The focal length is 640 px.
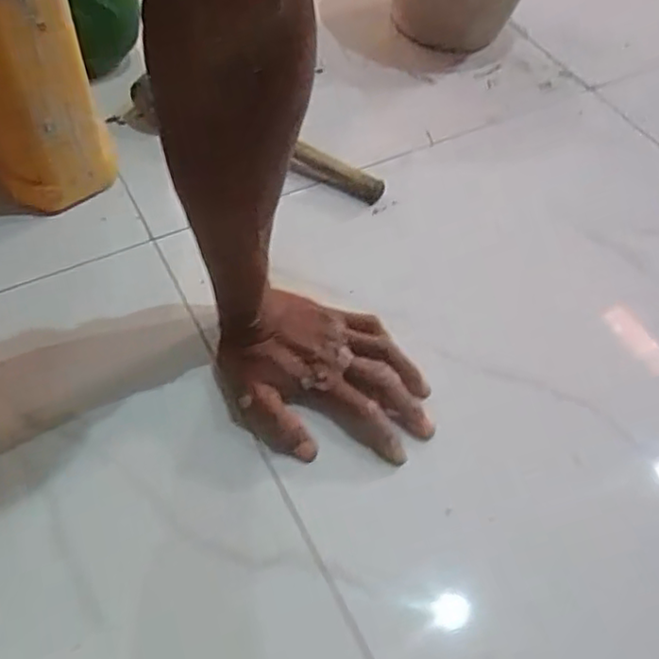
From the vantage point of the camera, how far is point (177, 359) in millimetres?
567

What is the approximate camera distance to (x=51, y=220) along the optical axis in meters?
0.644

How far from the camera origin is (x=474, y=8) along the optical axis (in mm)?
829

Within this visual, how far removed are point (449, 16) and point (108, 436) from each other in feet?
2.261

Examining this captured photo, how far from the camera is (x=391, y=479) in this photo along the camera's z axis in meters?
0.530

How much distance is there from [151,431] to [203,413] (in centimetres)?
4.4

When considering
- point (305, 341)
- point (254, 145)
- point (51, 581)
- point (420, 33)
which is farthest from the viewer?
point (420, 33)

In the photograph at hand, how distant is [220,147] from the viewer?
36.2 cm

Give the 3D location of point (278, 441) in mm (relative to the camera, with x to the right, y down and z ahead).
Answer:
(-42, 89, 525)

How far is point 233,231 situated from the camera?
42.2 centimetres

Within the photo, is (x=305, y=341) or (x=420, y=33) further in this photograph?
(x=420, y=33)

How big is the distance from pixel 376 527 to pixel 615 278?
0.411 meters

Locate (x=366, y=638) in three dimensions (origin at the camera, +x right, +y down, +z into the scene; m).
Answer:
(0.025, 0.215, 0.470)

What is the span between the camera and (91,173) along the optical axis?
0.618m

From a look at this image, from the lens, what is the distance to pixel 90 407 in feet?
1.767

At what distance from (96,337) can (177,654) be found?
266mm

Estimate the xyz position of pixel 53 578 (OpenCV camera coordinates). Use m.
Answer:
(-0.198, 0.177, 0.469)

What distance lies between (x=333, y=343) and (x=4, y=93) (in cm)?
35.6

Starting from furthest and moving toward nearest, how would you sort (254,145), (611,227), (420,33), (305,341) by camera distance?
1. (420,33)
2. (611,227)
3. (305,341)
4. (254,145)

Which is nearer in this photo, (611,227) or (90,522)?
(90,522)

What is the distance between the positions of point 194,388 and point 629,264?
507mm

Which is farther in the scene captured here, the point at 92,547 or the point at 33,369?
the point at 33,369

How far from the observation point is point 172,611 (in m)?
0.477
